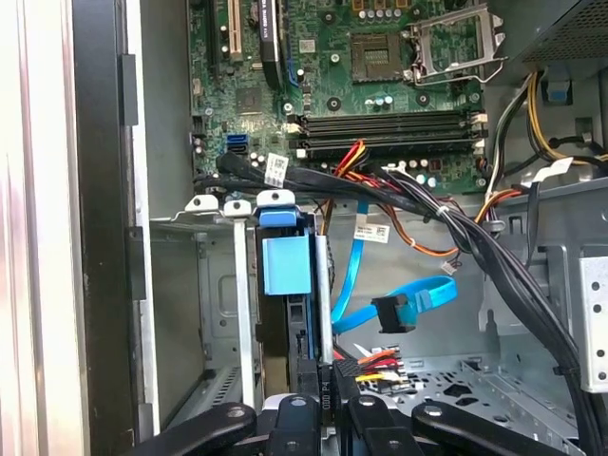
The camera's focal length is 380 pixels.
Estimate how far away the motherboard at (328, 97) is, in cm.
31.7
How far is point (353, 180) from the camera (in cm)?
26.9
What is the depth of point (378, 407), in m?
0.109
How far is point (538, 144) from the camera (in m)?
0.288
